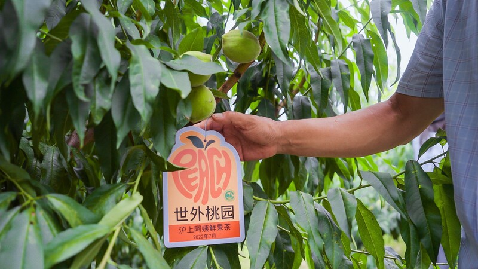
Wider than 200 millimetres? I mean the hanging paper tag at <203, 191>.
No
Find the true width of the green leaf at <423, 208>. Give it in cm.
4.3 centimetres
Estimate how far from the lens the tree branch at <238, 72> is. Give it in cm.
114.1 centimetres
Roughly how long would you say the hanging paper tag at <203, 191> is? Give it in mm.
175 millimetres
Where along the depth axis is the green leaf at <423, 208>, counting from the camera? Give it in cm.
107.2 centimetres
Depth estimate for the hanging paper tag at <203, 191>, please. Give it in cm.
106.0 centimetres
